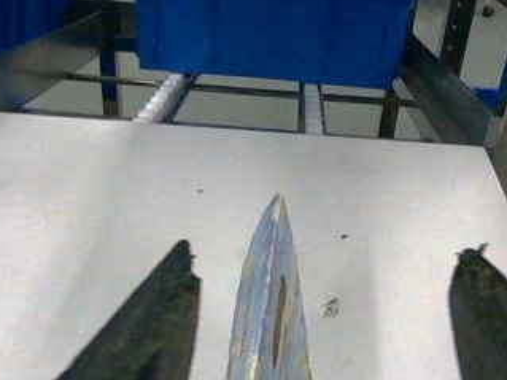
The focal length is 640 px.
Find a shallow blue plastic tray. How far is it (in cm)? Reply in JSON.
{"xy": [185, 2], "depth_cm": 104.6}
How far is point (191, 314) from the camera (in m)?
0.113
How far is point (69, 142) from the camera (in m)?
0.631
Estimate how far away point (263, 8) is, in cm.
104.2
